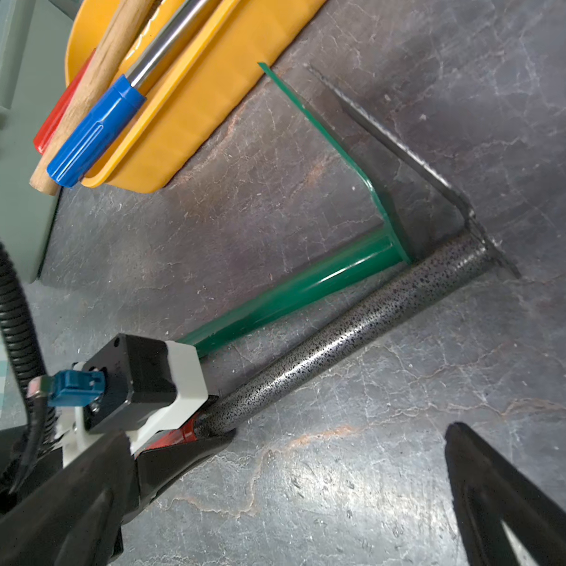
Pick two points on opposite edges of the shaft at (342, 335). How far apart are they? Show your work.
Real size: about 2.0 cm
Opposite edges: (333, 321), (353, 352)
Size in pixels = sqrt((353 - 333)^2 + (352 - 321)^2) = 37 px
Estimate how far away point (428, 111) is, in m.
0.197
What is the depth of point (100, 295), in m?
0.410
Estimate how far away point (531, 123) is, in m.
0.165
